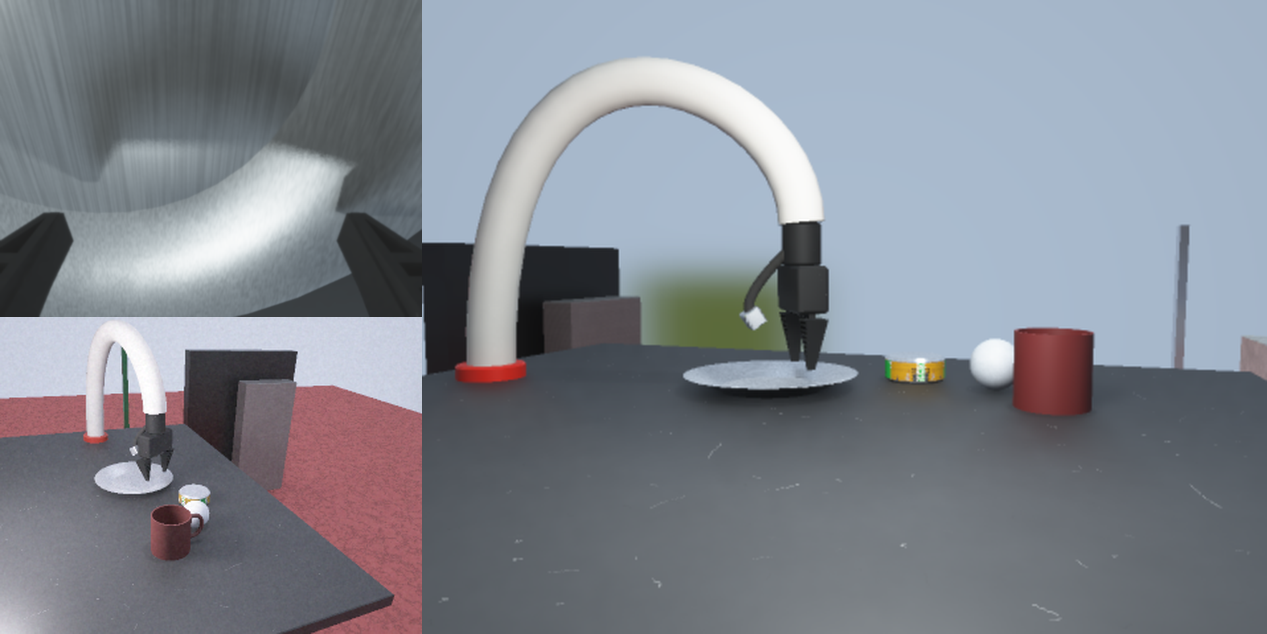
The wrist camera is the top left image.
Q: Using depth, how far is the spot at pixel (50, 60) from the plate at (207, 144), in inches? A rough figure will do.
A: Roughly 2 inches in a straight line.
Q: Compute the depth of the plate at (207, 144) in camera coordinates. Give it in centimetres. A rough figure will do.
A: Depth: 9 centimetres.
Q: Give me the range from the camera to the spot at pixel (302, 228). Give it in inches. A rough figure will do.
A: Looks like 4 inches.
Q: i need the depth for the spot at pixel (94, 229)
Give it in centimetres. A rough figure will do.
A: It's roughly 10 centimetres from the lens.
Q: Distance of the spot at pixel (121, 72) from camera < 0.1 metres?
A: yes
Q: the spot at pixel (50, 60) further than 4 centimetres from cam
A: yes
